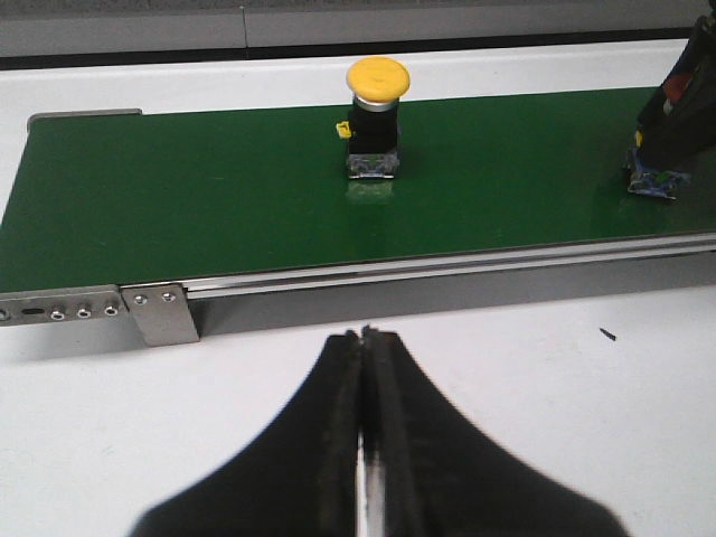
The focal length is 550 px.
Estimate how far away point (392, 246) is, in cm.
34.2
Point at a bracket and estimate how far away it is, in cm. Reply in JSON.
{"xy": [162, 312], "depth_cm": 33.7}
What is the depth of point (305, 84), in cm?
55.2
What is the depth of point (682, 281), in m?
0.429
